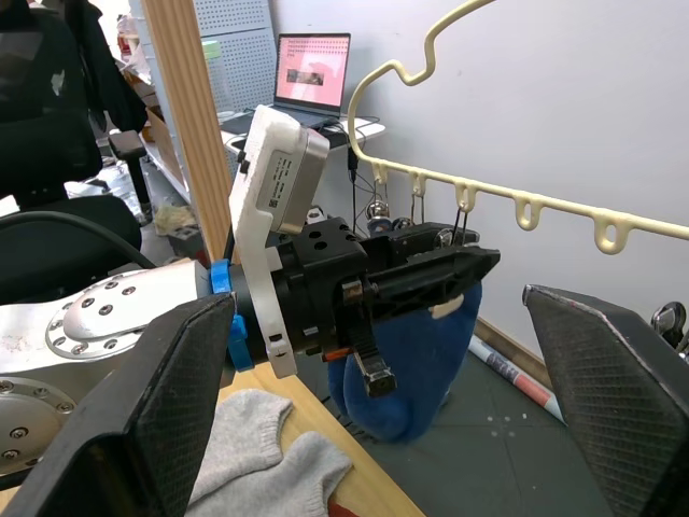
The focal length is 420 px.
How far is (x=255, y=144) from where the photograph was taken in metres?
0.157

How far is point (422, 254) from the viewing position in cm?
20.6

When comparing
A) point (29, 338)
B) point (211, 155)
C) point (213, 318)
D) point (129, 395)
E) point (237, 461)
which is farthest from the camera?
point (211, 155)

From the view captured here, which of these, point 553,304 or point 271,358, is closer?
point 553,304

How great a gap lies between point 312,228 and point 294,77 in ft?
4.466

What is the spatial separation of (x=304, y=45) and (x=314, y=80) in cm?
12.9

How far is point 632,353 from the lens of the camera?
0.225 ft

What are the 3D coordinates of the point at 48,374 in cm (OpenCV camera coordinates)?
(-11.4, 4.5, 16.1)

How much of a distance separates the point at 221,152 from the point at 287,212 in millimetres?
359

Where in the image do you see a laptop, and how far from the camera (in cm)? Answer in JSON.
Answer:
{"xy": [313, 70], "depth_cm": 135.2}

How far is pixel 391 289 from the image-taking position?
0.637 ft

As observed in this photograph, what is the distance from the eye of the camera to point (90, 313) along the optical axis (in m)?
0.174

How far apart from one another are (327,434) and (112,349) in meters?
0.262

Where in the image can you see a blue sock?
(415, 361)

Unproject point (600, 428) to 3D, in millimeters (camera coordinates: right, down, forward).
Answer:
(47, 31, 76)

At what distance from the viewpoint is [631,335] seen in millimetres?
72

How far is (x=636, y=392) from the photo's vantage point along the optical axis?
0.067 metres

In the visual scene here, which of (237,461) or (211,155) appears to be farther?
(211,155)

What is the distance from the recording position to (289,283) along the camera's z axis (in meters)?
0.179
